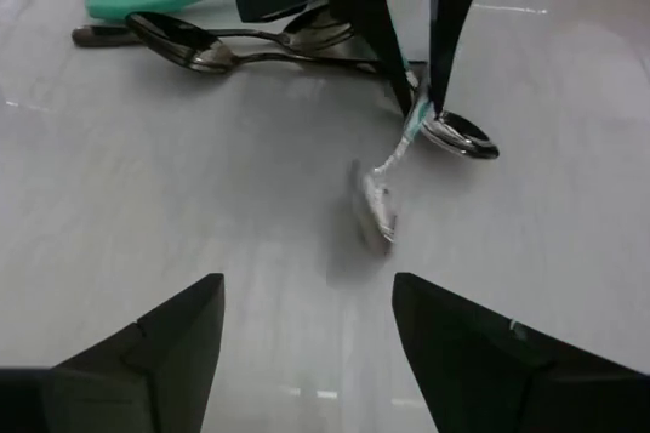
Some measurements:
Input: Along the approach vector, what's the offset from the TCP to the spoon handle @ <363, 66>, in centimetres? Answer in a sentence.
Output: The spoon handle @ <363, 66> lies ahead of the gripper tips, along the gripper axis, by 18.7 centimetres.
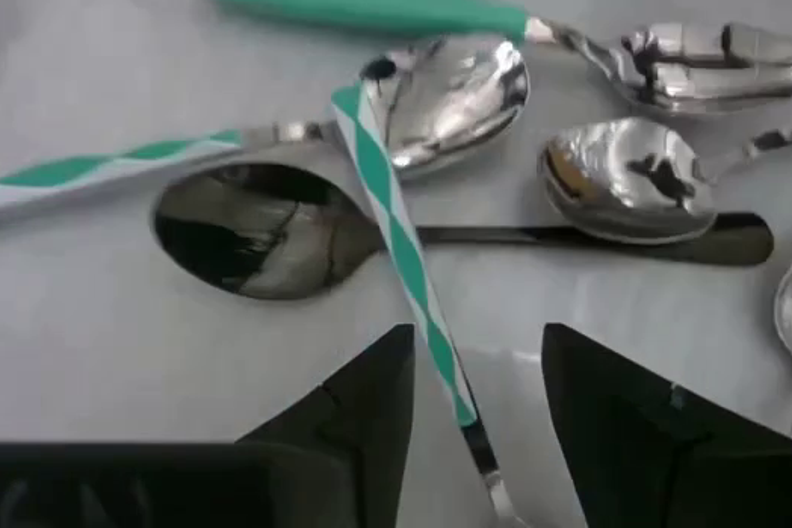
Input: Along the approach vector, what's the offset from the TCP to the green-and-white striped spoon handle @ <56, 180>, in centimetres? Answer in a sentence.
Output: The green-and-white striped spoon handle @ <56, 180> lies ahead of the gripper tips, along the gripper axis, by 3.9 centimetres.
